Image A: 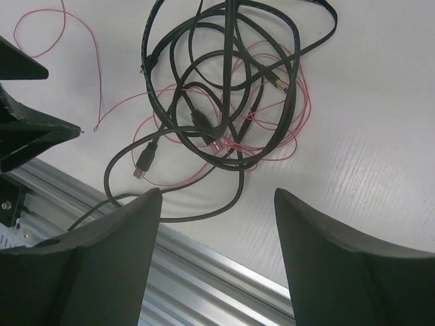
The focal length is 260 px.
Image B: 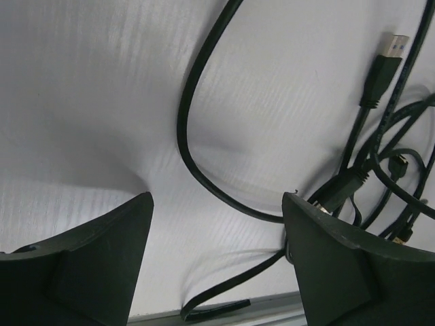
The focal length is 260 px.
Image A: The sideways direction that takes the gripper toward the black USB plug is left.
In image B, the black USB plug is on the right.
